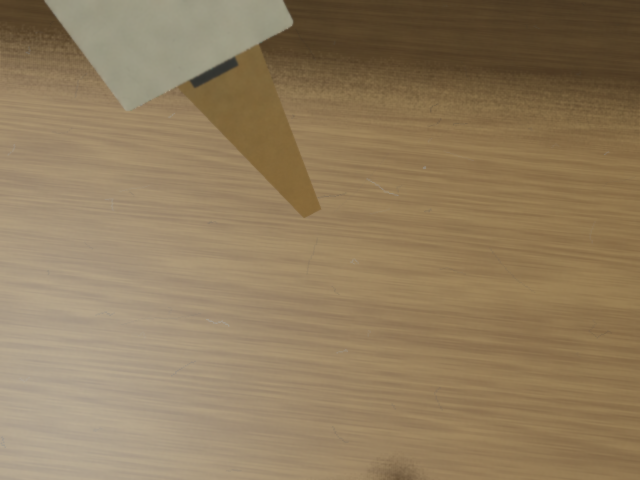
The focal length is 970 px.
Compute the depth of the spot at (335, 444) in camera coordinates.
Approx. 0.437 m
In this picture, how far from the camera is the spot at (191, 97)?
Approx. 0.260 m
How far from the camera would you say the spot at (121, 13) is?
Approx. 0.211 m
In terms of distance to the camera, which is greater: the spot at (443, 438) or the spot at (290, 152)?
The spot at (443, 438)
